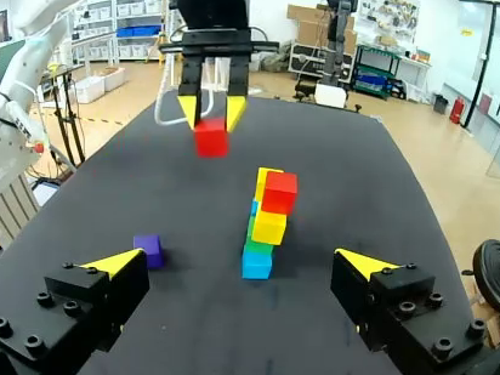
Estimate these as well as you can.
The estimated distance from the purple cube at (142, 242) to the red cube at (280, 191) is 17.1 cm.
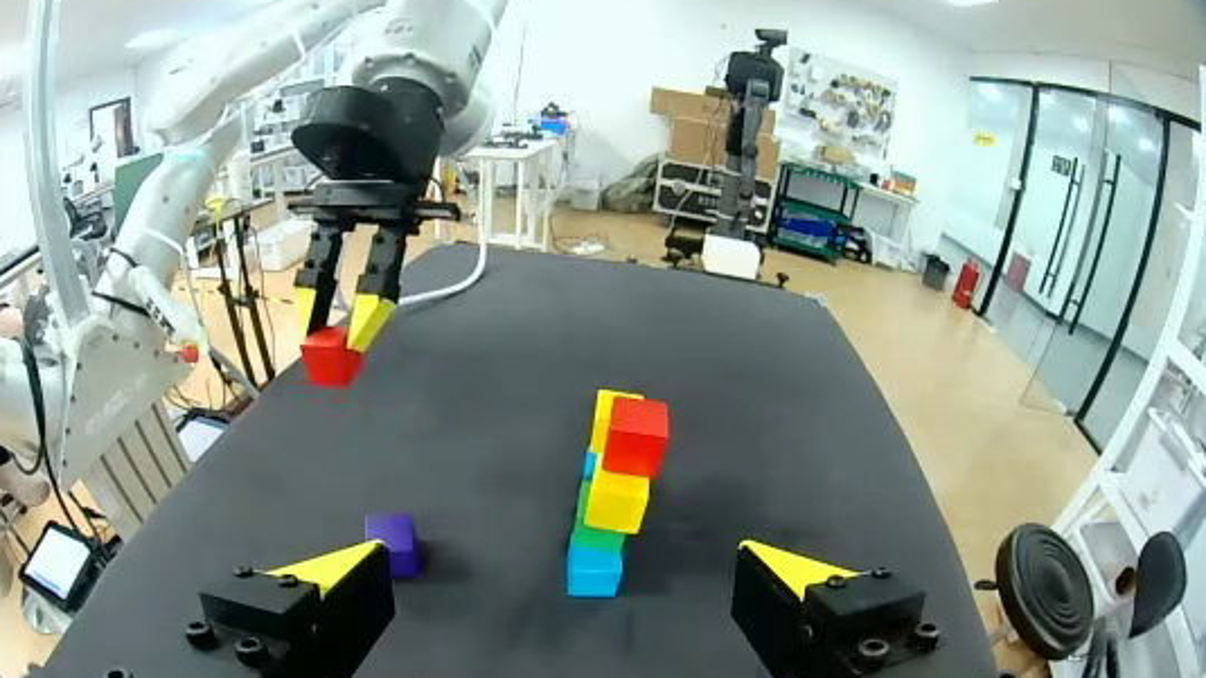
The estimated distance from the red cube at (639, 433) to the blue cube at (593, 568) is 9.3 cm.
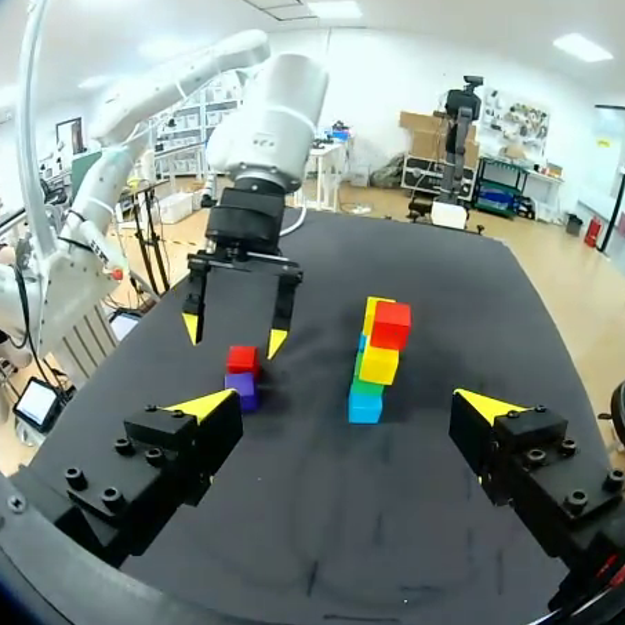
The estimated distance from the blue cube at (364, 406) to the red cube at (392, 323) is 9.3 cm.
